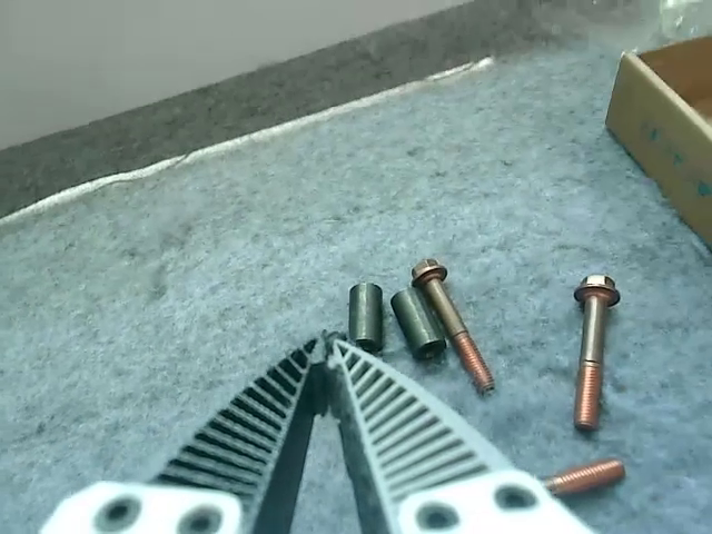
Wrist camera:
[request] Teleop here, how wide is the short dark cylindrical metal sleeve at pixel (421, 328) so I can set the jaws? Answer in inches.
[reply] 0.7in.
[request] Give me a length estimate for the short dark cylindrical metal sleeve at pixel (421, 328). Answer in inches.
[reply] 1.5in.
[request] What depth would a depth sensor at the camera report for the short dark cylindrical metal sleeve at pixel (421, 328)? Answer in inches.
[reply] 9.6in.
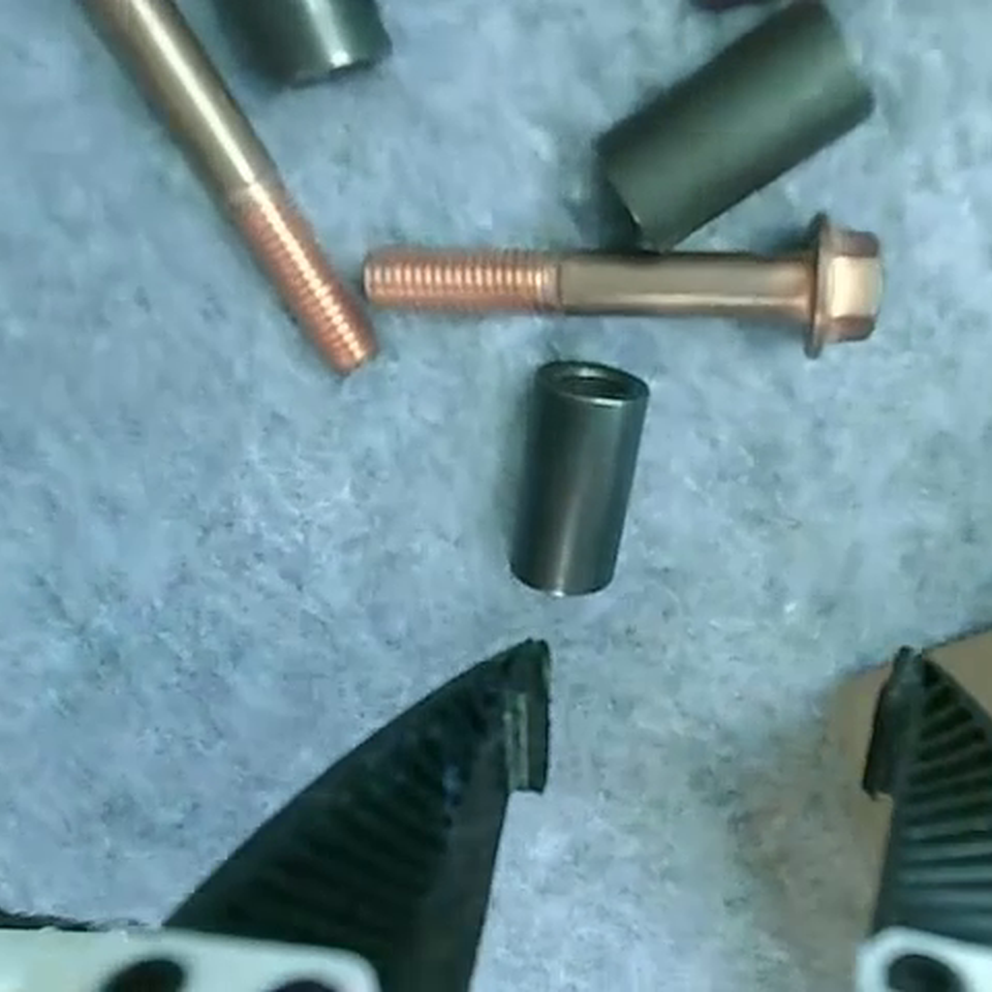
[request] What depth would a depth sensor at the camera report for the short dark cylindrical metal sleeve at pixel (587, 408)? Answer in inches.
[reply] 5.4in.
